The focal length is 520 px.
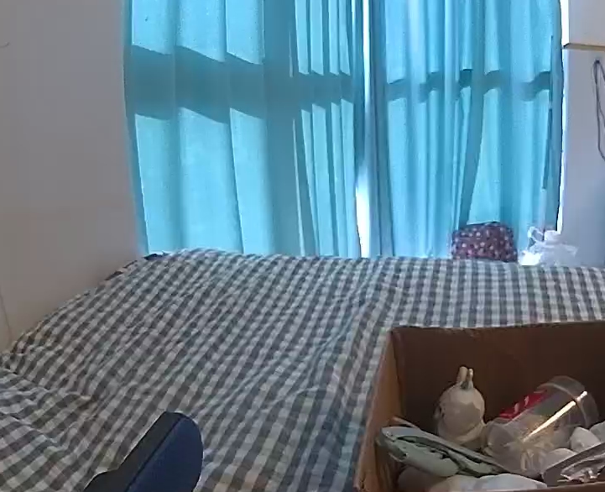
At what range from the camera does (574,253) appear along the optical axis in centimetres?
168.4

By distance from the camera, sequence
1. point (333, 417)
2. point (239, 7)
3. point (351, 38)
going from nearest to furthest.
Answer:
point (333, 417)
point (239, 7)
point (351, 38)

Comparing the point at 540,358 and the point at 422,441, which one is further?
the point at 540,358

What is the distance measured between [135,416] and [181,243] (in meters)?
0.732

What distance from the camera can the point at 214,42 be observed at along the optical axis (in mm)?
1200

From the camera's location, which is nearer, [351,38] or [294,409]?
[294,409]

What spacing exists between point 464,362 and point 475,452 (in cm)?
7.8

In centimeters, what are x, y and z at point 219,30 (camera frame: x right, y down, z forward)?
(-22.6, -53.1, 120.6)

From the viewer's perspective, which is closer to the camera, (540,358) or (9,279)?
(540,358)

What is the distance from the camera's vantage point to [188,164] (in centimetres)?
120.8

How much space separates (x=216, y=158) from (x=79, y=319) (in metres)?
0.677

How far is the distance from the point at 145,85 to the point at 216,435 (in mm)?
795

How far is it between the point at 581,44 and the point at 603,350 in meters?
2.008

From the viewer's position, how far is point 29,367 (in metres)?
0.572

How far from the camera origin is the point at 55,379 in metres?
0.557

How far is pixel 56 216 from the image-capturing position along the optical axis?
2.391 feet

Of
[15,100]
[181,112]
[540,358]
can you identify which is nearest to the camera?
[540,358]

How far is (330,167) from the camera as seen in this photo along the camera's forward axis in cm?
197.3

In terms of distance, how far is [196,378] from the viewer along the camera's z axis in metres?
0.554

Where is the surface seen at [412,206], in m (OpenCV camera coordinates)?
(0.523, -0.193, 2.439)

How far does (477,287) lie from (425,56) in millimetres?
1865

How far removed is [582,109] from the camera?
195.5 centimetres

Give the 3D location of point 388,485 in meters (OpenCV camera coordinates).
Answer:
(0.058, 0.175, 0.346)
